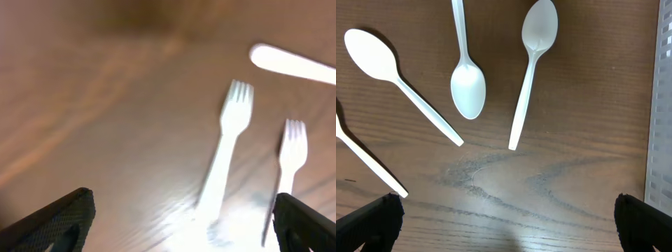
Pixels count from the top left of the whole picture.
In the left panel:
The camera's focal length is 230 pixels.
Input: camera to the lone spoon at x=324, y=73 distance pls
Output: Around 23 cm
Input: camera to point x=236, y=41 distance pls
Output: Around 23 cm
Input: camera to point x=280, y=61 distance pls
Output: Around 23 cm
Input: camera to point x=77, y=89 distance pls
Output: Around 25 cm
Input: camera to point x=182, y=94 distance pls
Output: Around 25 cm
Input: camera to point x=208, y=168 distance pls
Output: Around 25 cm
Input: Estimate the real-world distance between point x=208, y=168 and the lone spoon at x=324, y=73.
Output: Around 16 cm
